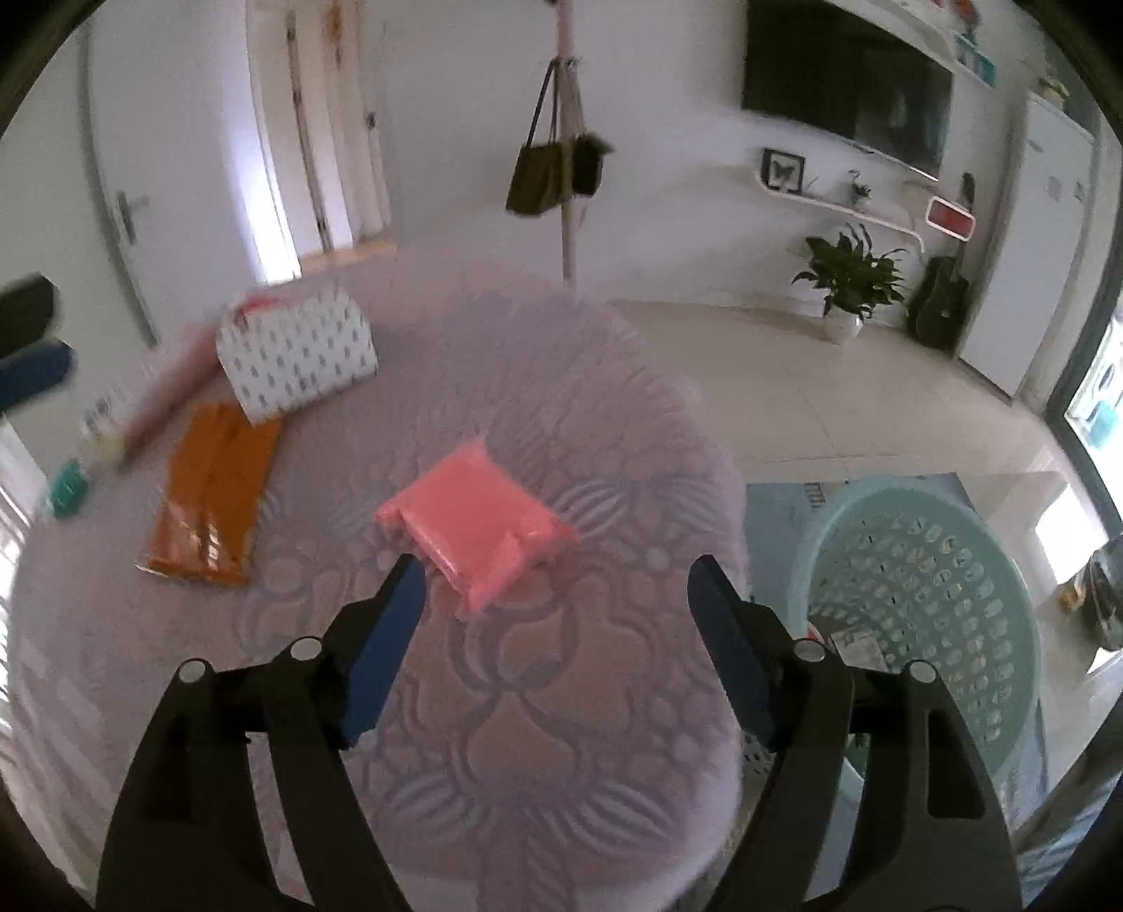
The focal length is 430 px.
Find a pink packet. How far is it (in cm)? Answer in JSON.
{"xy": [477, 533], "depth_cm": 13.8}
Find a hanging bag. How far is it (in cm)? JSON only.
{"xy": [554, 175], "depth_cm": 114.6}
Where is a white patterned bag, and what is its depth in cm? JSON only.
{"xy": [295, 354], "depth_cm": 19.5}
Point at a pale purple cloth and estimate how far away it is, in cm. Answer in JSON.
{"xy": [561, 736], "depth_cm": 11.1}
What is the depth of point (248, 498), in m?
0.166
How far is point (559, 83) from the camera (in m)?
0.945
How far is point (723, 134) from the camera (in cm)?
119.4
